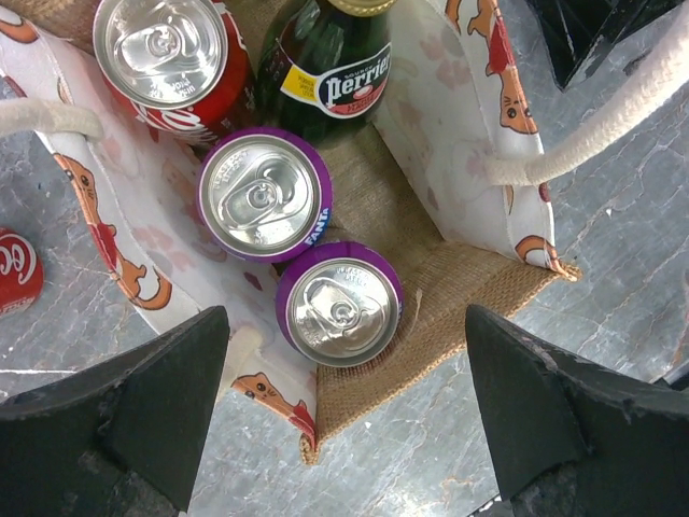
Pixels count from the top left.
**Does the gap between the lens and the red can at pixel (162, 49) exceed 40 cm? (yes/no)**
no

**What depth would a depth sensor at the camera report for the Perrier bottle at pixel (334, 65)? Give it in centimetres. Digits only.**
16

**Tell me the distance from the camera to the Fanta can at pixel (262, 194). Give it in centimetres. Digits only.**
19

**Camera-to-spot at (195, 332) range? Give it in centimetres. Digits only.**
12

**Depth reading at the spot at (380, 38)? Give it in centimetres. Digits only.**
16

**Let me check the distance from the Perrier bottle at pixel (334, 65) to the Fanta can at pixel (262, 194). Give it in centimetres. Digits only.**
6

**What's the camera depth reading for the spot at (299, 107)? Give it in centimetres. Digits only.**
19

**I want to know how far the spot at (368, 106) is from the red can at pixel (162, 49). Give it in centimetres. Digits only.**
9

